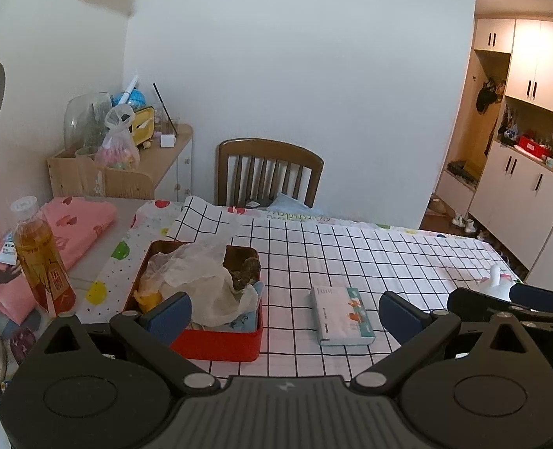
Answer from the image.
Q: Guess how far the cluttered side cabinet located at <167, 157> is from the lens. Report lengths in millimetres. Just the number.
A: 923
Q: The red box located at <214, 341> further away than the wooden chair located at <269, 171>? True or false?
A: False
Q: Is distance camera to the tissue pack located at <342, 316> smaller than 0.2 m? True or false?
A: False
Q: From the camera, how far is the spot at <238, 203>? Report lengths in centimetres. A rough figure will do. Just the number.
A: 137
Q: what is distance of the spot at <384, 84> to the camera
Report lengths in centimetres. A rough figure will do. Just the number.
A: 118
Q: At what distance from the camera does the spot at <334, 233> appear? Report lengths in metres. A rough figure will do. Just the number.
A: 0.69
